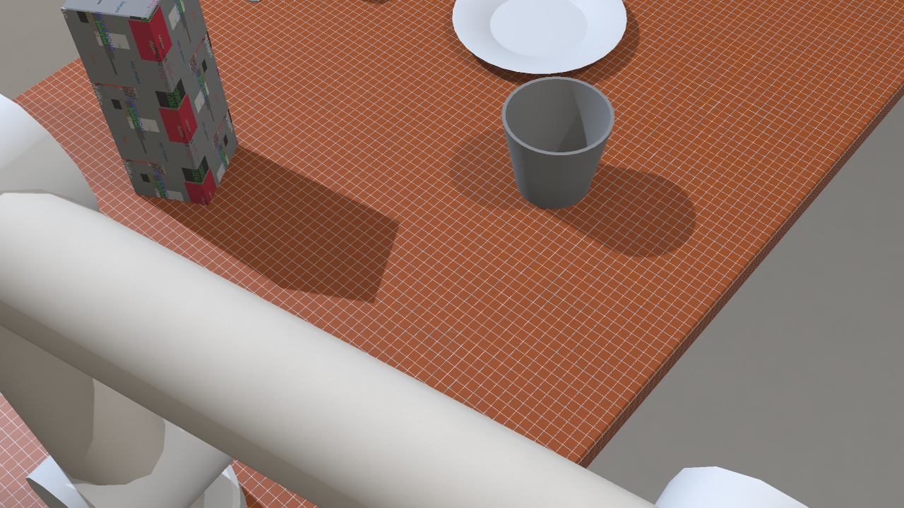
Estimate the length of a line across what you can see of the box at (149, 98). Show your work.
Real size ≈ 9.8 cm
Opposite edges: (103, 112), (220, 79)
Size in pixels = √((220 − 103)² + (112 − 79)²) = 122 px
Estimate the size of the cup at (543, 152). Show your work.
Real size ≈ 10.5 cm
Opposite edges: (525, 199), (572, 78)
Size in pixels = √((572 − 525)² + (199 − 78)²) = 130 px
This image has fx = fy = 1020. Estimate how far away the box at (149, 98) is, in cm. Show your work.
Depth = focal length × real size / size in pixels = 1020 × 9.8 / 122 = 81.9 cm
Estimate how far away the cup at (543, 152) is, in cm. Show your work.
Depth = focal length × real size / size in pixels = 1020 × 10.5 / 130 = 82.4 cm
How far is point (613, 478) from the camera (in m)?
1.508
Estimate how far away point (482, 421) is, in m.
0.394
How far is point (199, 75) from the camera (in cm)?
80.4
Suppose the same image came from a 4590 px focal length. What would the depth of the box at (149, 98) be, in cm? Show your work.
Depth = focal length × real size / size in pixels = 4590 × 9.8 / 122 = 368.7 cm
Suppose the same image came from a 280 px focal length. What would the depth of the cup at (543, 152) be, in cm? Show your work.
Depth = focal length × real size / size in pixels = 280 × 10.5 / 130 = 22.6 cm
